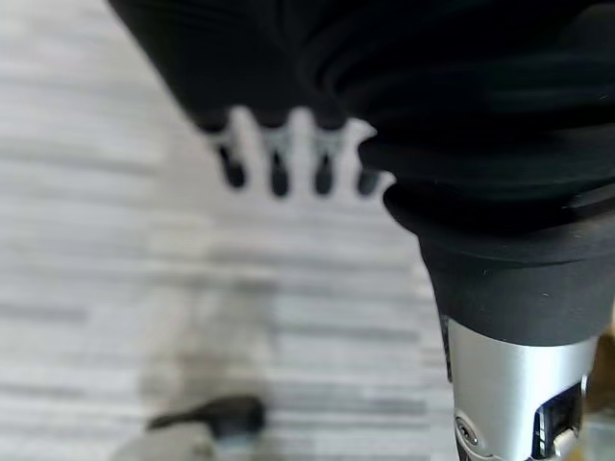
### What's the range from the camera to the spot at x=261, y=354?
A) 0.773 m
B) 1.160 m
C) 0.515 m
C) 0.515 m

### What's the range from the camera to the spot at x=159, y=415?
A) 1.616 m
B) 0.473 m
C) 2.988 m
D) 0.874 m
B) 0.473 m

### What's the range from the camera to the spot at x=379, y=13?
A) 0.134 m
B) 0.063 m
B) 0.063 m

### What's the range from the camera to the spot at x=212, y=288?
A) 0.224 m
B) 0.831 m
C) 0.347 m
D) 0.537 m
D) 0.537 m

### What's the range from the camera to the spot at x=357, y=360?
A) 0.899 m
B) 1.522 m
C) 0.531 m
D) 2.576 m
C) 0.531 m

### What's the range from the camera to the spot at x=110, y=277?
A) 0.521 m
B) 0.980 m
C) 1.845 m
A) 0.521 m

